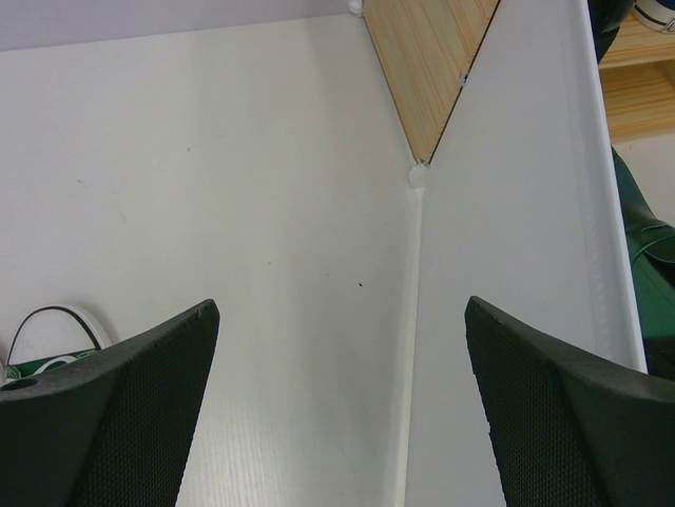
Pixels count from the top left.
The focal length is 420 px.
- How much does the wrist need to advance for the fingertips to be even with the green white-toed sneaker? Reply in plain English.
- Roughly 10.4 cm ahead of the tips.
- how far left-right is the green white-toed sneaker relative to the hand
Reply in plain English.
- Estimate: 26.2 cm left.
